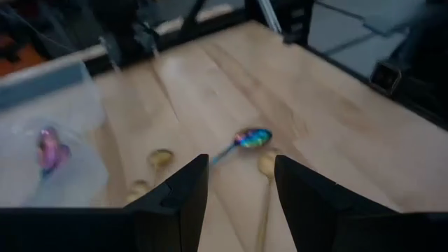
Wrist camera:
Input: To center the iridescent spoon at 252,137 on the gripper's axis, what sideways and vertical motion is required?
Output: right: 1.2 in; down: 3.1 in
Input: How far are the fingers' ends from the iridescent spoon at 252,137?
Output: 9.7 in
